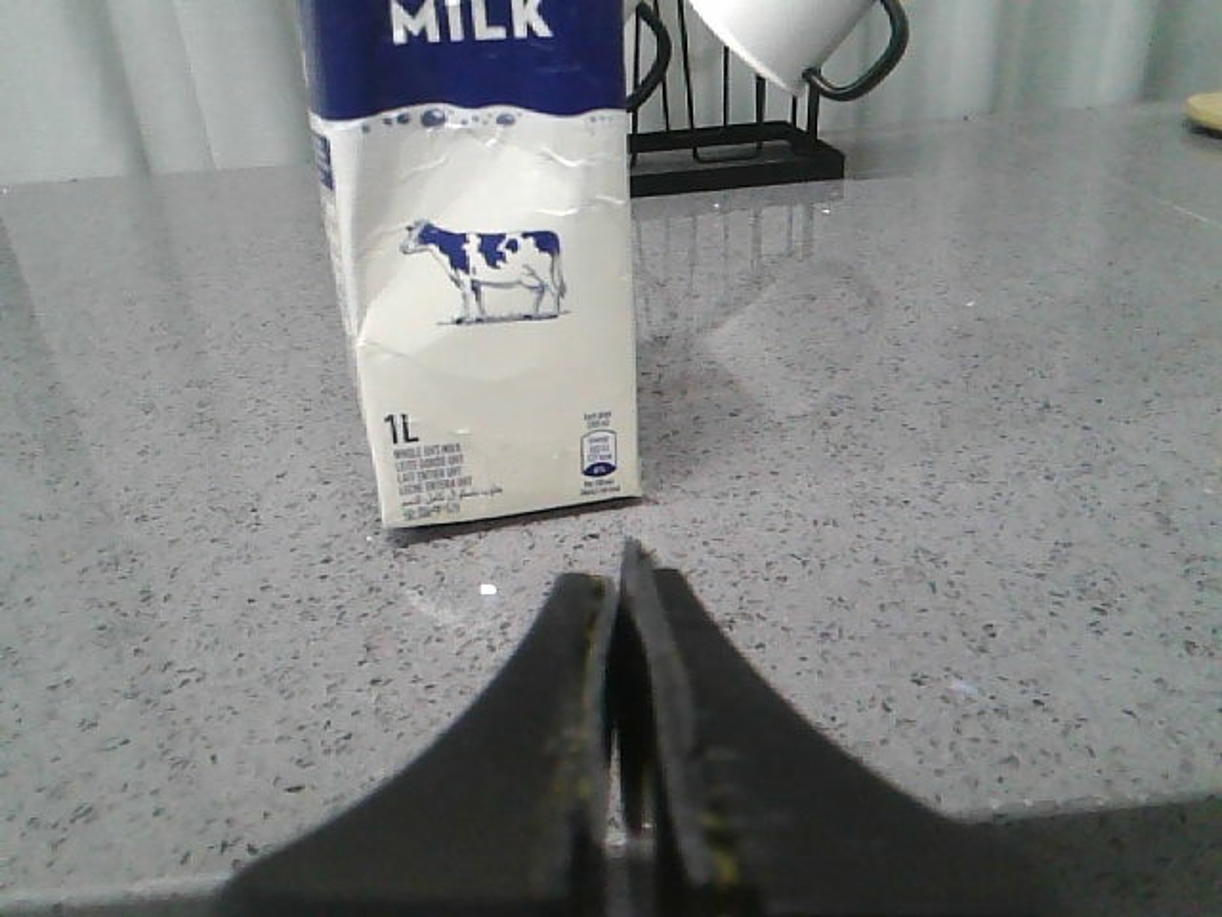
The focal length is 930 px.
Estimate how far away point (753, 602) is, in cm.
23.1
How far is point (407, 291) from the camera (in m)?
0.23
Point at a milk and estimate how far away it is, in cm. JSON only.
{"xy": [468, 123], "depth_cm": 22.1}
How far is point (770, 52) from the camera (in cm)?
52.0
